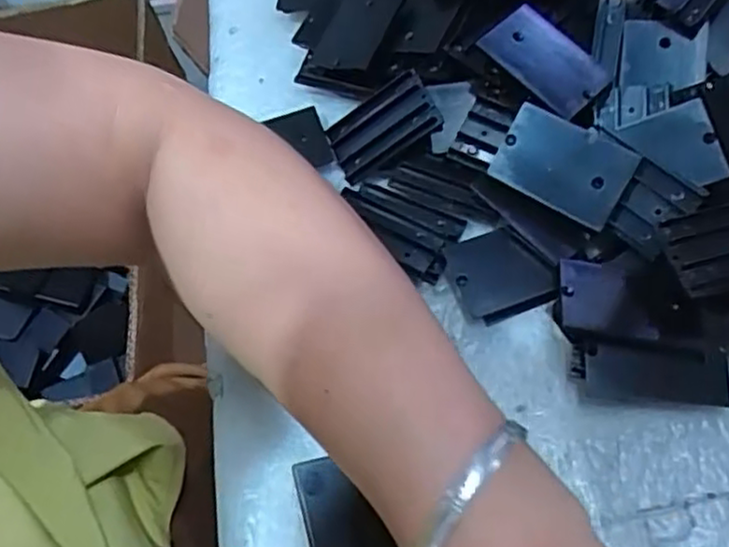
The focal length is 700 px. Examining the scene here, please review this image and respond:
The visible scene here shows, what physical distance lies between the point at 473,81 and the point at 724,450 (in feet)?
0.62

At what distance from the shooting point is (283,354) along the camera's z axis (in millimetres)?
216

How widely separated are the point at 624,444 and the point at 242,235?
0.17 m

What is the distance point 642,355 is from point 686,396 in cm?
2.3

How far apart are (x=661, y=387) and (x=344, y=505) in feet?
0.43

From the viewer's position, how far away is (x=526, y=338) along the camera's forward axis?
29.7 centimetres

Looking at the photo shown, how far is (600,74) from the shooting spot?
30.3 centimetres

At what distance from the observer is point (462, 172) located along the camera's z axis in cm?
31.8

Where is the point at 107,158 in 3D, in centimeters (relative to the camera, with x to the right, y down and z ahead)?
(-8.3, -3.7, 22.4)

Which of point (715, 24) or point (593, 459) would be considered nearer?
point (593, 459)

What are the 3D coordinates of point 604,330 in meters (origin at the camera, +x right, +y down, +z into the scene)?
(0.095, 0.022, 0.276)

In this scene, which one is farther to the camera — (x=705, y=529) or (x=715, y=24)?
(x=715, y=24)

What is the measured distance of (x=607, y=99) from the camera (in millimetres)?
305

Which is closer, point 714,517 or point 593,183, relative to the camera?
point 714,517

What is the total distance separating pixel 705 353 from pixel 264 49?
0.883ft

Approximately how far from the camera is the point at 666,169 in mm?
285

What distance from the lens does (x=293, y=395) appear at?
0.727ft

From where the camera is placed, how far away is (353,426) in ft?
0.67

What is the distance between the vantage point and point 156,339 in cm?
78.1

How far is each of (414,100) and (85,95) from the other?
0.512ft

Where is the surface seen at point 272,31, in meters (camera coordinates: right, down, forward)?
(-0.052, -0.138, 0.387)
